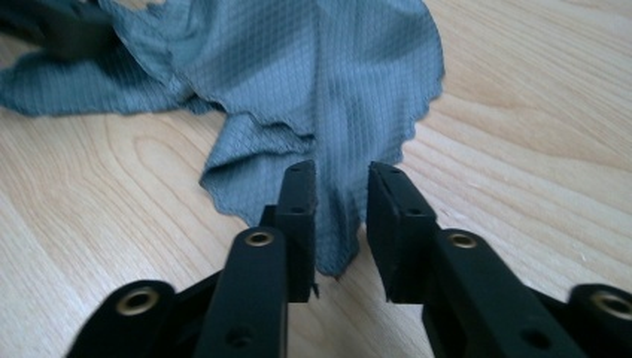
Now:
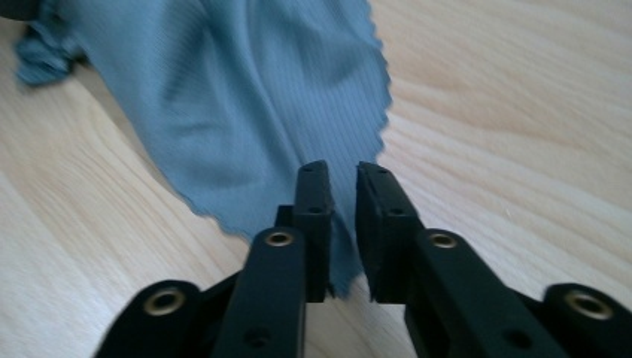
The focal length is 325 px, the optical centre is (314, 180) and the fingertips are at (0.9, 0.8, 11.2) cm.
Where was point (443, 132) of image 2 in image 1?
[501, 158]
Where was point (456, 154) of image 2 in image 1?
[518, 185]
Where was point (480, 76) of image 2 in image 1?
[539, 93]
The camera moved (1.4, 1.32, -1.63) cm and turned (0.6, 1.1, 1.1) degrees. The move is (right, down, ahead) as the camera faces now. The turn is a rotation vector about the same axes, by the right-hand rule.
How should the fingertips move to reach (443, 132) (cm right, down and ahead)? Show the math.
Same point in image 1: (501, 158)
Lens distortion: small
Without the rotation = (501, 158) rotated by (-0.6, -1.1, -1.1) degrees = (492, 158)
Shift in x = 492 - 443 = 49 px
Pixels from centre = 492 - 314 = 178 px
Depth = (focal length × move right - pixels from centre × move ahead) / shift = (325 × 1.4 - 178 × (-1.63)) / 49 = (455 - (-290.14)) / 49 = 745.14 / 49 = 15.2 cm
Right of the camera = (x - centre x) × depth / focal length = (443 - 314) × 15.2 / 325 = 6.0 cm
Down from the camera = (y - centre y) × depth / focal length = (132 - 180) × 15.2 / 325 = -2.2 cm
From the fingertips = (right, down, depth) - fingertips = (6.0, -2.2, 15.2) - (0.9, 0.8, 11.2) = (5.1, -3.0, 4.0) cm
Between the fingers? no
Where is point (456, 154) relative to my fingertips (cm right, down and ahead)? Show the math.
Same point in image 1: (518, 185)
Lens distortion: small
Without the rotation = (518, 185) rotated by (-0.6, -1.1, -1.1) degrees = (510, 185)
Shift in x = 510 - 456 = 54 px
Pixels from centre = 510 - 314 = 196 px
Depth = (focal length × move right - pixels from centre × move ahead) / shift = (325 × 1.4 - 196 × (-1.63)) / 54 = (455 - (-319.48)) / 54 = 774.48 / 54 = 14.3 cm
Right of the camera = (x - centre x) × depth / focal length = (456 - 314) × 14.3 / 325 = 6.2 cm
Down from the camera = (y - centre y) × depth / focal length = (154 - 180) × 14.3 / 325 = -1.1 cm
From the fingertips = (right, down, depth) - fingertips = (6.2, -1.1, 14.3) - (0.9, 0.8, 11.2) = (5.3, -1.9, 3.1) cm
Between the fingers? no
